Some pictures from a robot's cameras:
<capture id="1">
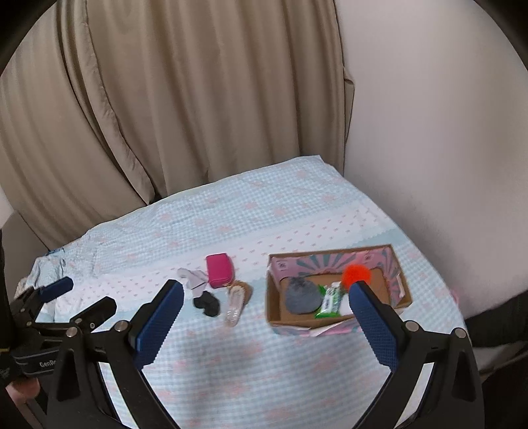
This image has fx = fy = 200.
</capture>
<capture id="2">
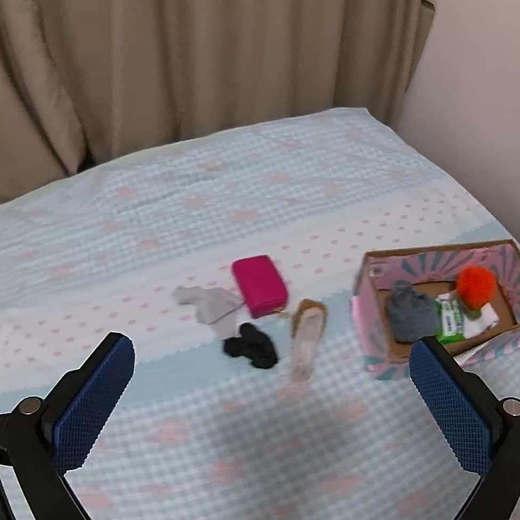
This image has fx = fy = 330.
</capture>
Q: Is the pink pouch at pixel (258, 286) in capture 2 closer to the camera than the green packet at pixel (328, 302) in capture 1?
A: No.
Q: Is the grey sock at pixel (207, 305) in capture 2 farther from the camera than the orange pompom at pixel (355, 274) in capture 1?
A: Yes.
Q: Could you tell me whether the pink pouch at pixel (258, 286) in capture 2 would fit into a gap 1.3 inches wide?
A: No.
